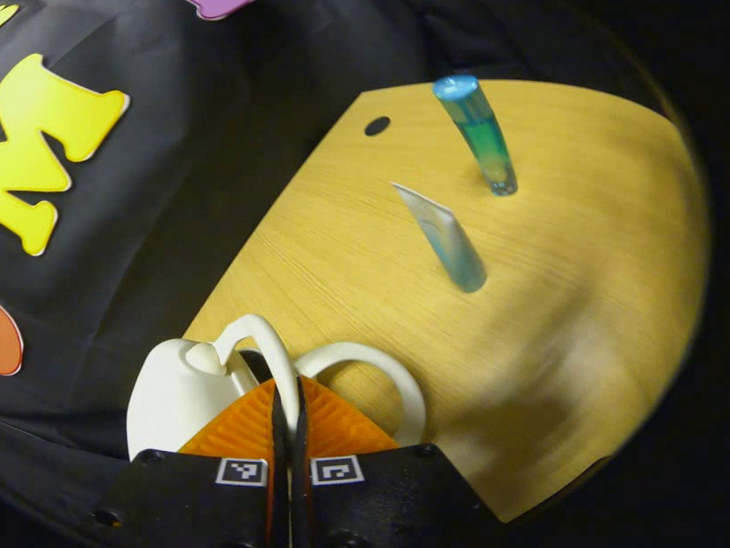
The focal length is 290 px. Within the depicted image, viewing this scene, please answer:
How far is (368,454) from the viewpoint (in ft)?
0.234

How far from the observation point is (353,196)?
40.2 centimetres

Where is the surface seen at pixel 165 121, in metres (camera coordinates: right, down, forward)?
(-0.286, -0.268, 0.294)

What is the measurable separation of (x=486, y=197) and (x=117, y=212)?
520mm

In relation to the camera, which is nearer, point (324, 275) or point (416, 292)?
point (416, 292)

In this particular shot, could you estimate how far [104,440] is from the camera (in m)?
0.425

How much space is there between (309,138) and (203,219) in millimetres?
259

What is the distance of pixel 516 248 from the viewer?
25.3 cm

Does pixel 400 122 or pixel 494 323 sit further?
pixel 400 122

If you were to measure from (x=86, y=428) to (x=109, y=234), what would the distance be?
68.9 cm

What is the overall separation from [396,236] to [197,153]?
0.337 m

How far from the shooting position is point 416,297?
28.9cm

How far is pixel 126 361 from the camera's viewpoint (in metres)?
0.419

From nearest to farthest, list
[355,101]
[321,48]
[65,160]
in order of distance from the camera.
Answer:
1. [65,160]
2. [321,48]
3. [355,101]

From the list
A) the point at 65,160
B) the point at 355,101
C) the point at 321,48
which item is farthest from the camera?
the point at 355,101

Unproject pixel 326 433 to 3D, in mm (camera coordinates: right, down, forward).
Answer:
(-10, 66, 89)

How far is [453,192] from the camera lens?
1.035ft

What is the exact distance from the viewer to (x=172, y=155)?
32.9cm

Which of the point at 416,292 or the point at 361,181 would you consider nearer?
the point at 416,292

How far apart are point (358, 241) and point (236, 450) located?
31.9cm

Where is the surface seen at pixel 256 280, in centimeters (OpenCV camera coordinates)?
(-17.2, 1.3, 43.0)

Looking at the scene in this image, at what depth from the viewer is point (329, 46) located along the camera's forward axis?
1.255 feet

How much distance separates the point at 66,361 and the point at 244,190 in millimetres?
578
